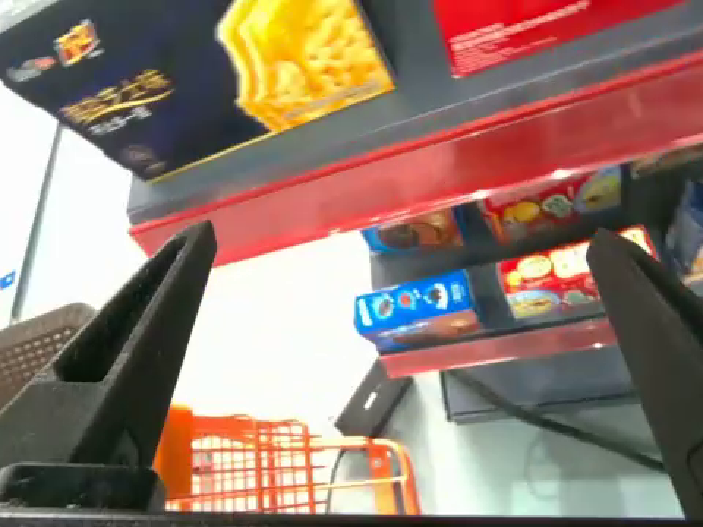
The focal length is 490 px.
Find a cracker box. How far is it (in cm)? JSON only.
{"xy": [176, 79], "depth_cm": 21.5}
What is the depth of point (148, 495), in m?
0.069
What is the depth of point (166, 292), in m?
0.096
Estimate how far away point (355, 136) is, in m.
0.231
